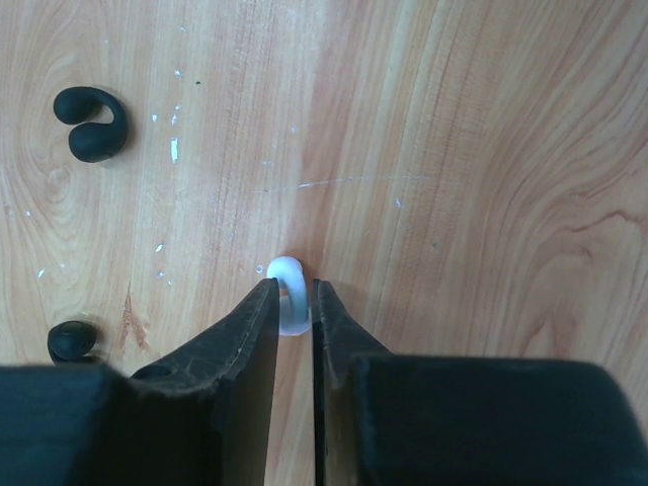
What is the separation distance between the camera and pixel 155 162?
0.521 ft

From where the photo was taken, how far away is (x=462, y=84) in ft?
0.47

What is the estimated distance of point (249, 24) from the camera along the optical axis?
0.14m

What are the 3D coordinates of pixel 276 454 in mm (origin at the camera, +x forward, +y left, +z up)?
(182, 20, -89)

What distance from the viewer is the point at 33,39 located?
0.15 metres

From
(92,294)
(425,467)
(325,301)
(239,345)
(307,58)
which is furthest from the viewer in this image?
(92,294)

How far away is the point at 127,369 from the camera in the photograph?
0.590 feet

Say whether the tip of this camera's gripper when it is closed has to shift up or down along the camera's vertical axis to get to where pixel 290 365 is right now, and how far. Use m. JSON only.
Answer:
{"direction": "down", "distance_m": 0.031}

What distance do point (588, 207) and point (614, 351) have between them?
0.177 ft

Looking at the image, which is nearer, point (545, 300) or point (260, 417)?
point (260, 417)

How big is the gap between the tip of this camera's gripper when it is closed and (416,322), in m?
0.05

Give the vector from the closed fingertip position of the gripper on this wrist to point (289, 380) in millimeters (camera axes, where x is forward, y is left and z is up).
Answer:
(24, 2, -38)

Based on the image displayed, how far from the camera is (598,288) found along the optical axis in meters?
0.15

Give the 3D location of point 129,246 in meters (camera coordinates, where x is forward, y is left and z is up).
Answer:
(0.167, 0.077, -0.001)

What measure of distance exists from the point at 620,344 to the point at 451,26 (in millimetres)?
125

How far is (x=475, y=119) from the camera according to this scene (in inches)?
5.72

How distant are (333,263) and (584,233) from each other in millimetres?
86

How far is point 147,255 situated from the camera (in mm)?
168

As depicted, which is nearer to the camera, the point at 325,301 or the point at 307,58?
the point at 325,301

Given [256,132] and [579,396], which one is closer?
[579,396]

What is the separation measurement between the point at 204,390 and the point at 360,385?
27mm

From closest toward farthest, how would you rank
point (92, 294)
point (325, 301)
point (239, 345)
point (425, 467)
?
point (425, 467), point (239, 345), point (325, 301), point (92, 294)

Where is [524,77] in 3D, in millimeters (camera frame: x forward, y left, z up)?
(141, -65, 53)

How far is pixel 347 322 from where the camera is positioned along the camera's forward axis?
102mm

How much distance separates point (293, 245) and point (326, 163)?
0.106ft

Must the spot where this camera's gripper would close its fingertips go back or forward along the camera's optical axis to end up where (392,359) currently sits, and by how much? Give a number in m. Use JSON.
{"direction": "back", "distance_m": 0.114}

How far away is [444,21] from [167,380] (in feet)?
0.44
